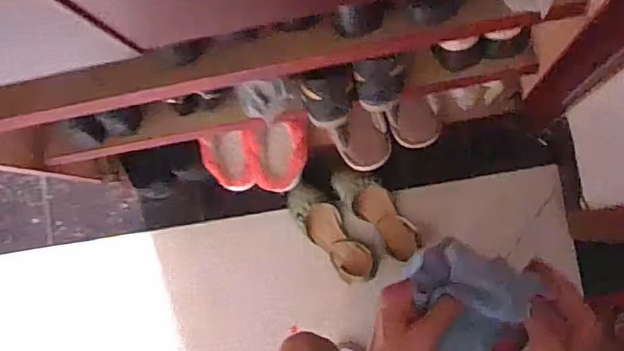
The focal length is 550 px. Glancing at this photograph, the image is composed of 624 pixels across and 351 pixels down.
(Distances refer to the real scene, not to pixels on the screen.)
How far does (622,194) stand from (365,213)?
481 millimetres

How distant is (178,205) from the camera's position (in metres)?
1.208

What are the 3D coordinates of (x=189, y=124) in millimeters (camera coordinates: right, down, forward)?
(-220, -93, 1009)

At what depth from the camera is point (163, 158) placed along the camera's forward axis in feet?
3.391

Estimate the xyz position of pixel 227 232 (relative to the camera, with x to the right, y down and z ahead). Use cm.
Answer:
(-20.5, 13.9, 135.4)

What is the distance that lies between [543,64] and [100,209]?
0.955 m

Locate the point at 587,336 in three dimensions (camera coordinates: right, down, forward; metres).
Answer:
(0.239, 0.140, 0.460)

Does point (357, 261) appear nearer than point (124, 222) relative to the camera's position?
Yes

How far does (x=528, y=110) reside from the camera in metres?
1.098

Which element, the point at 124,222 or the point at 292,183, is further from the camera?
the point at 124,222

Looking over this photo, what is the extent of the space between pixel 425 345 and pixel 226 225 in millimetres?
956

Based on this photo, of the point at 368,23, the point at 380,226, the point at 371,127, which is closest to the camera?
the point at 368,23

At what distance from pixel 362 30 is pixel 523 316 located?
13.28 inches

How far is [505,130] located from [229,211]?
0.624 meters

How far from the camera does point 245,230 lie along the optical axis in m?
1.369

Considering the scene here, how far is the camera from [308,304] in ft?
4.513

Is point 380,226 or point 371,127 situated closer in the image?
point 371,127

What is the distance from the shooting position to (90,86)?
0.729m

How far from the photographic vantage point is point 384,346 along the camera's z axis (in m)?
0.452

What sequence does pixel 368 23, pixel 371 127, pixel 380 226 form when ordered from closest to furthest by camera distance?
pixel 368 23
pixel 371 127
pixel 380 226

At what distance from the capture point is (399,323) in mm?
451

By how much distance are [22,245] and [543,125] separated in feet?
3.937

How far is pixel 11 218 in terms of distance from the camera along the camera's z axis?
1280 millimetres
